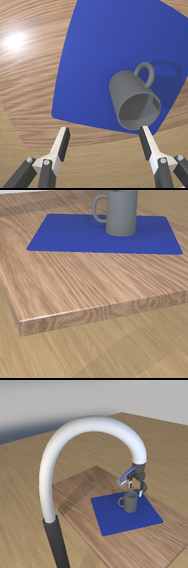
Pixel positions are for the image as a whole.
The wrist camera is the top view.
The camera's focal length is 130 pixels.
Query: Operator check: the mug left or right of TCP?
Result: right
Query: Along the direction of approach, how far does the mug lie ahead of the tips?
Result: about 5.9 inches
